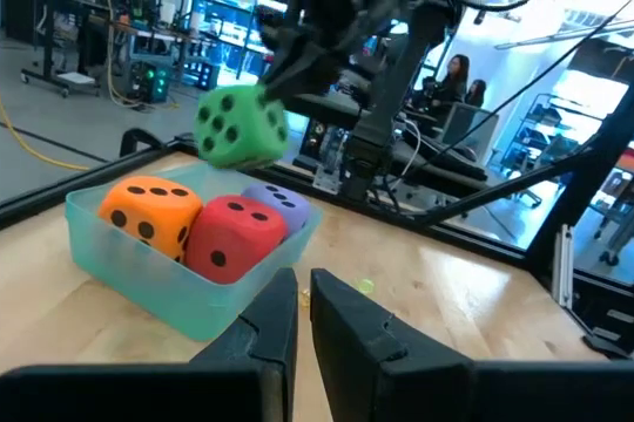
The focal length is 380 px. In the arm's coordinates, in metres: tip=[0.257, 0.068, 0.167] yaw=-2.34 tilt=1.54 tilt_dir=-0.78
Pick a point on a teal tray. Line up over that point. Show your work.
Teal tray: pixel (195, 304)
Where the gripper would land: below the image
Error right in the image ≈ -0.034 m
Error up in the image ≈ 0.166 m
Image right, in the arm's axes = (cos(yaw), sin(yaw)) = (cos(-2.34), sin(-2.34)) = (-0.696, -0.718)
Image up, in the arm's axes = (-sin(yaw), cos(yaw)) = (0.718, -0.696)
Move = error right * image right + error up * image up = -0.034 * (-0.696, -0.718) + 0.166 * (0.718, -0.696) = (0.143, -0.091) m
Target = tip + move = (0.257, 0.068) + (0.143, -0.091) = (0.400, -0.023) m
Length of the move = sqrt(0.143^2 + (-0.091)^2) = 0.169 m
Lined up before the move (within 0.02 m)? 0.169 >= 0.02, so no
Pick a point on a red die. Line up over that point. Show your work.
Red die: pixel (238, 230)
Where the gripper would land: below the image
Error right in the image ≈ -0.013 m
Error up in the image ≈ 0.228 m
Image right, in the arm's axes = (cos(yaw), sin(yaw)) = (cos(-2.34), sin(-2.34)) = (-0.696, -0.718)
Image up, in the arm's axes = (-sin(yaw), cos(yaw)) = (0.718, -0.696)
Move = error right * image right + error up * image up = -0.013 * (-0.696, -0.718) + 0.228 * (0.718, -0.696) = (0.173, -0.149) m
Target = tip + move = (0.257, 0.068) + (0.173, -0.149) = (0.430, -0.081) m
Length of the move = sqrt(0.173^2 + (-0.149)^2) = 0.228 m
Lined up before the move (within 0.02 m)? 0.228 >= 0.02, so no
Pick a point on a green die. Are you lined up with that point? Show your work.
Green die: pixel (242, 124)
Where the gripper would land: below the image
Error right in the image ≈ -0.035 m
Error up in the image ≈ 0.293 m
Image right, in the arm's axes = (cos(yaw), sin(yaw)) = (cos(-2.34), sin(-2.34)) = (-0.696, -0.718)
Image up, in the arm's axes = (-sin(yaw), cos(yaw)) = (0.718, -0.696)
Move = error right * image right + error up * image up = -0.035 * (-0.696, -0.718) + 0.293 * (0.718, -0.696) = (0.235, -0.179) m
Target = tip + move = (0.257, 0.068) + (0.235, -0.179) = (0.492, -0.111) m
Length of the move = sqrt(0.235^2 + (-0.179)^2) = 0.295 m
Lined up (within 0.02 m)? 0.295 >= 0.02, so no
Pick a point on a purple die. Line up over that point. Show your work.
Purple die: pixel (281, 198)
Where the gripper would land: below the image
Error right in the image ≈ 0.030 m
Error up in the image ≈ 0.344 m
Image right, in the arm's axes = (cos(yaw), sin(yaw)) = (cos(-2.34), sin(-2.34)) = (-0.696, -0.718)
Image up, in the arm's axes = (-sin(yaw), cos(yaw)) = (0.718, -0.696)
Move = error right * image right + error up * image up = 0.030 * (-0.696, -0.718) + 0.344 * (0.718, -0.696) = (0.226, -0.261) m
Target = tip + move = (0.257, 0.068) + (0.226, -0.261) = (0.483, -0.193) m
Length of the move = sqrt(0.226^2 + (-0.261)^2) = 0.345 m
Lined up before the move (within 0.02 m)? 0.345 >= 0.02, so no
